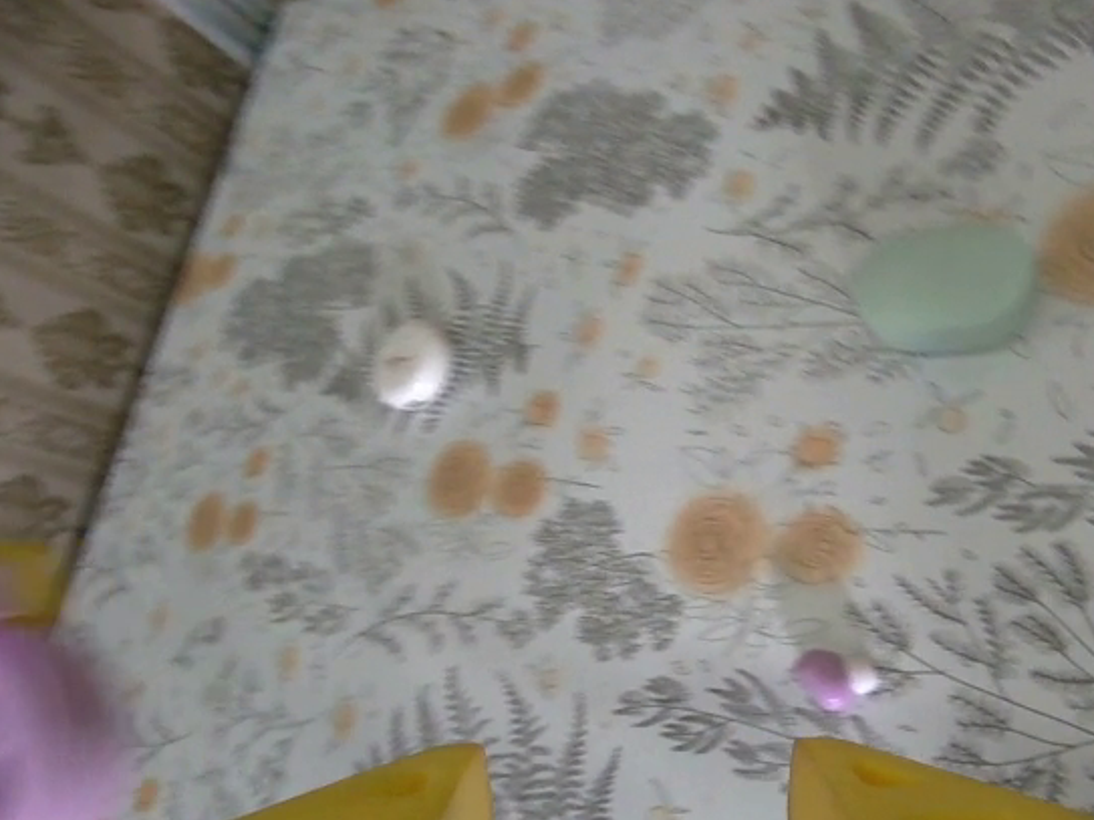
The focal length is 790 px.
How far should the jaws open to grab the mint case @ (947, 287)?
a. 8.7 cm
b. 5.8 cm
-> b
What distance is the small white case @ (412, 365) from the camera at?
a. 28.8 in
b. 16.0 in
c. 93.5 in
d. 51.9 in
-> b
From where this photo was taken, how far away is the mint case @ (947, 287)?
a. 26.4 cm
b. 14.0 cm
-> a
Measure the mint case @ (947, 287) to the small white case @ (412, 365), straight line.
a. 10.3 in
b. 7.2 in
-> a
